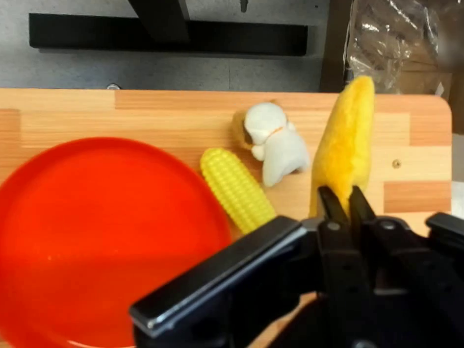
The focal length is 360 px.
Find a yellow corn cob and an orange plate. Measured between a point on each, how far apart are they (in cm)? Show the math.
Yellow corn cob: pixel (236, 189), depth ≈ 26.9 cm
Orange plate: pixel (105, 217), depth ≈ 28.1 cm
Difference across the image ≈ 10.6 cm
Depth difference = 28.1 - 26.9 = 1.2 cm
Straight-line distance = sqrt(difference across the image^2 + depth difference^2) = sqrt(10.6^2 + 1.2^2) = 10.7 cm
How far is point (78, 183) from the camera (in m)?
0.277
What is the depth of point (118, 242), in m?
0.283
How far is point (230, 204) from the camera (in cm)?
27.1
